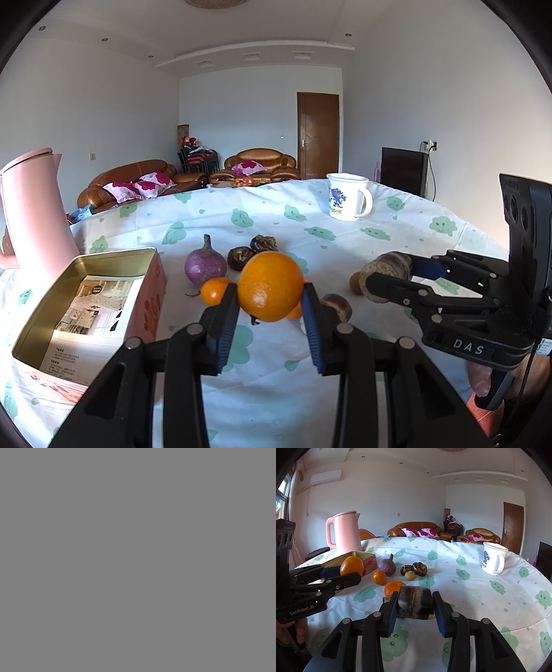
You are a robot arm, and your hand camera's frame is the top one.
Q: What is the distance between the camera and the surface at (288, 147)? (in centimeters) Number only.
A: 407
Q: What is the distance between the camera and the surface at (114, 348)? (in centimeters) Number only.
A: 14
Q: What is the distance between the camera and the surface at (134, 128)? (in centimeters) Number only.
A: 260
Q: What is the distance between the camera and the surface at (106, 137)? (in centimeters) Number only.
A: 205
